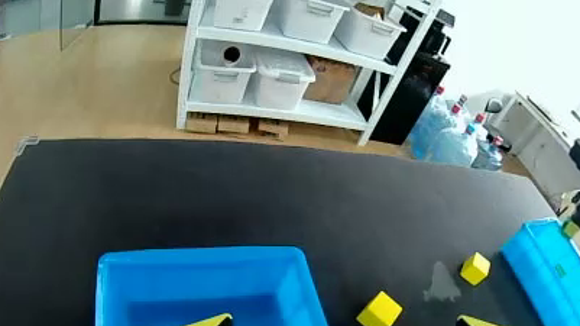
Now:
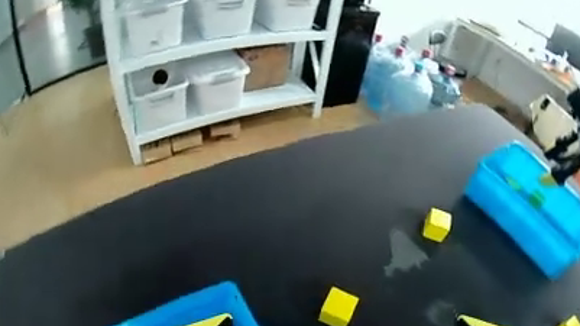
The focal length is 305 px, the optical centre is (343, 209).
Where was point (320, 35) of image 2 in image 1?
[389, 69]
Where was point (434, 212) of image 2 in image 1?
[477, 256]
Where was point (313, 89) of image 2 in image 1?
[366, 118]
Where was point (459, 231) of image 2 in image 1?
[491, 280]
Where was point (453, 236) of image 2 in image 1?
[486, 283]
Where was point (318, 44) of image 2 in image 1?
[385, 77]
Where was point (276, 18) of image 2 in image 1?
[355, 39]
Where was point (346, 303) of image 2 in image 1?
[391, 309]
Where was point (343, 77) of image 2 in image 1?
[396, 117]
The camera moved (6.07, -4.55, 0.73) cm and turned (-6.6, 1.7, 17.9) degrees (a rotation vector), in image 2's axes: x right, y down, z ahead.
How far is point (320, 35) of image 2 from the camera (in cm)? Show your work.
In image 1: (389, 69)
Lens distortion: too large to triangulate
Depth by eye ≈ 139.8 cm
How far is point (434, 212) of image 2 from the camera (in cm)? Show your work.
In image 1: (477, 256)
Lens distortion: too large to triangulate
Depth by eye ≈ 41.0 cm
